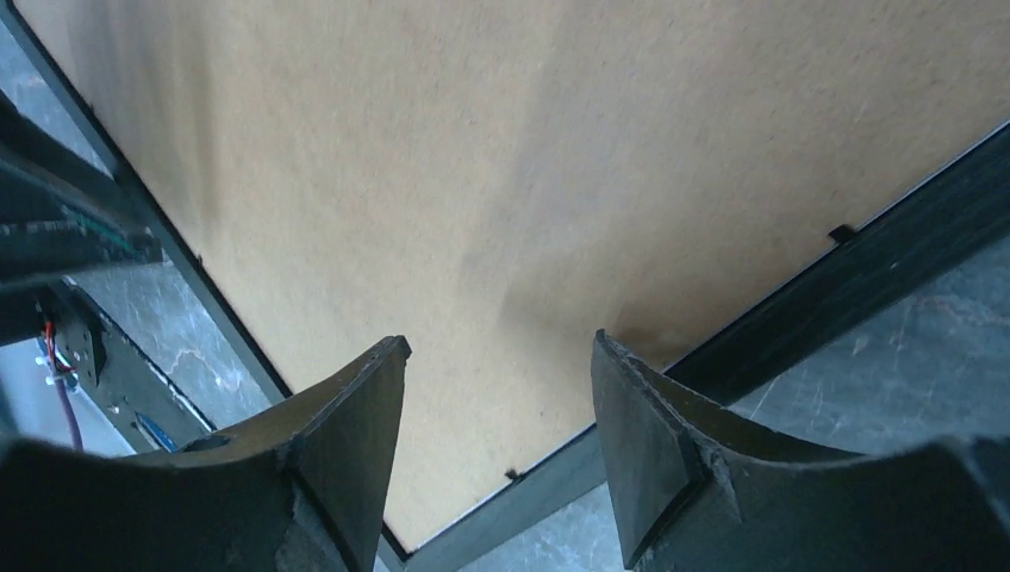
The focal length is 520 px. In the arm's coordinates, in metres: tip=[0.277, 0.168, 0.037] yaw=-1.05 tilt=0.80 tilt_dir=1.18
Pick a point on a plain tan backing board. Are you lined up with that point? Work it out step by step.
Plain tan backing board: at (488, 178)
Spot straight below the gripper: (542, 318)
Error right in the picture ~ -0.021 m
Error up in the picture ~ 0.046 m
Picture right, in the arm's axes = (cos(yaw), sin(yaw)) = (cos(-1.05), sin(-1.05)) = (0.498, -0.867)
Picture up, in the arm's axes = (-sin(yaw), cos(yaw)) = (0.867, 0.498)
Move = error right * picture right + error up * picture up = -0.021 * (0.498, -0.867) + 0.046 * (0.867, 0.498) = (0.029, 0.041) m
New position = tip + move = (0.277, 0.168) + (0.029, 0.041) = (0.306, 0.209) m
Length of the move = sqrt(0.029**2 + 0.041**2) = 0.050 m
Lined up (within 0.02 m)? 0.050 >= 0.02, so no
